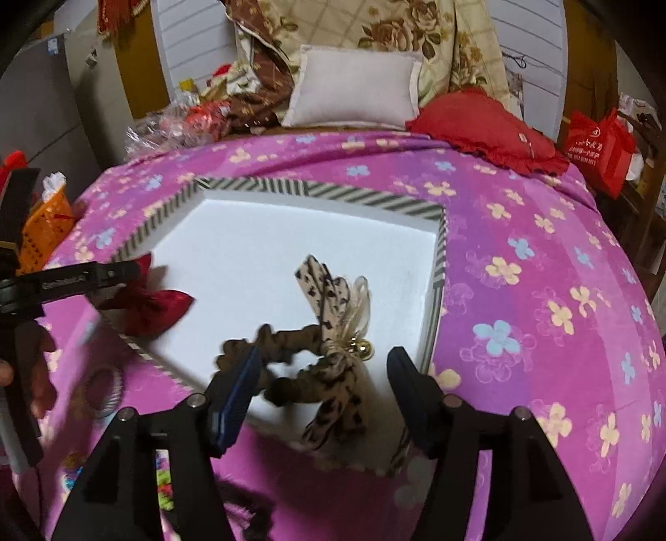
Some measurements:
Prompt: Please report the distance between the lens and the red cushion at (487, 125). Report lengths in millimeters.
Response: Depth: 378 mm.

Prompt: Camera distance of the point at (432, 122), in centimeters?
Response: 47.5 cm or so.

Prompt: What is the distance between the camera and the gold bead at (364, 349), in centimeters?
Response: I'd estimate 16.3 cm.

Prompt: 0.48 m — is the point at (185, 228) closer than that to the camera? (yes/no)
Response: yes

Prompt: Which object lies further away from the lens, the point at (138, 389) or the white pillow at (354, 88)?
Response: I think the white pillow at (354, 88).

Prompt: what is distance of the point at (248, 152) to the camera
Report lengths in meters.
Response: Approximately 0.448 m.

